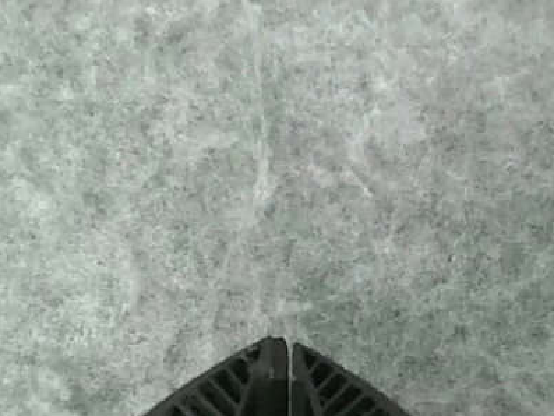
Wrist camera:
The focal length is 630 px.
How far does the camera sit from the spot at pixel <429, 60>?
14.4 centimetres
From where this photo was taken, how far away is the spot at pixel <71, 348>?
14.4 centimetres
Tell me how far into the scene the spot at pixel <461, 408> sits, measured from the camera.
13.0 centimetres
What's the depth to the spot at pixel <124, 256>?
14.6 centimetres
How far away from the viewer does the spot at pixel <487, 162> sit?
13.9 centimetres
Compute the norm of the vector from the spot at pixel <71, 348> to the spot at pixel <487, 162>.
10.2 centimetres
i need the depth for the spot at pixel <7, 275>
14.8 centimetres
